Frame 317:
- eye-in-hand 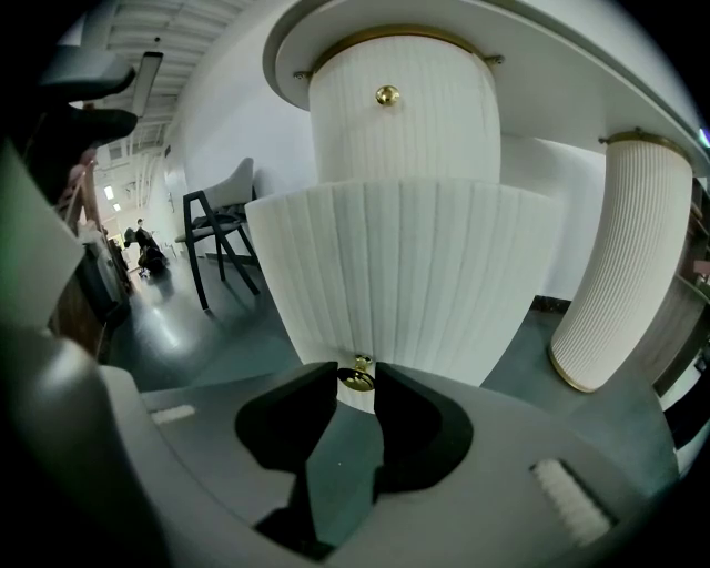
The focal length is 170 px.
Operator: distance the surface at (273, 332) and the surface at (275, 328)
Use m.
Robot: 0.018
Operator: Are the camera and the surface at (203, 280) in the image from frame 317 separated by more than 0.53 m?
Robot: yes
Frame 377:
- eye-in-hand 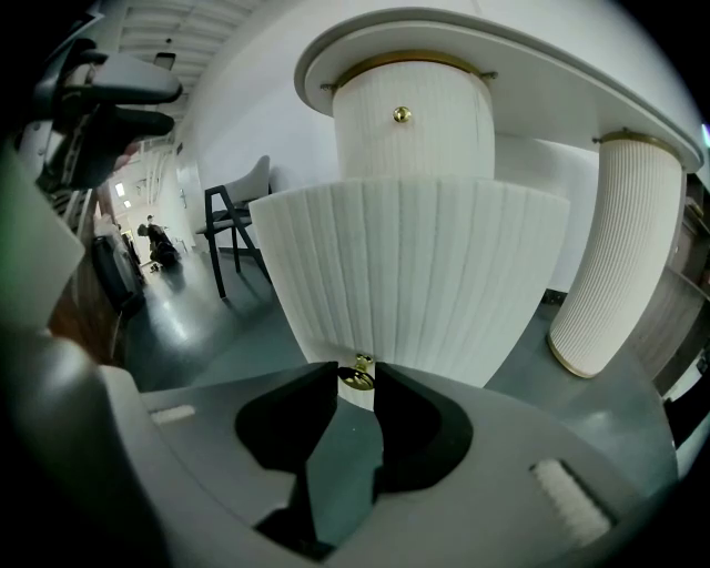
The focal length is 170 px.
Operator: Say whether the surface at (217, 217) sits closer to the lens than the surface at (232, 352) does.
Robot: no
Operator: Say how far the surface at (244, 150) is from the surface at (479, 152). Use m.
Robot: 1.562
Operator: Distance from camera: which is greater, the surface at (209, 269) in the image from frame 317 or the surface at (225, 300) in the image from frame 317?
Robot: surface at (209, 269) in the image from frame 317
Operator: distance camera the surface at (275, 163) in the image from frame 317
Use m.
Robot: 0.801
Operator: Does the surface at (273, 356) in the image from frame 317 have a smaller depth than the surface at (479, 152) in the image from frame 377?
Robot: no
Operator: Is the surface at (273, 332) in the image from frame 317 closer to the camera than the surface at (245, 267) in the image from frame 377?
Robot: yes
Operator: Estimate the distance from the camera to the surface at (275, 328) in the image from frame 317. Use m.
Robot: 0.660
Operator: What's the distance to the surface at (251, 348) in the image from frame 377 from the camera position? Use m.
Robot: 0.576
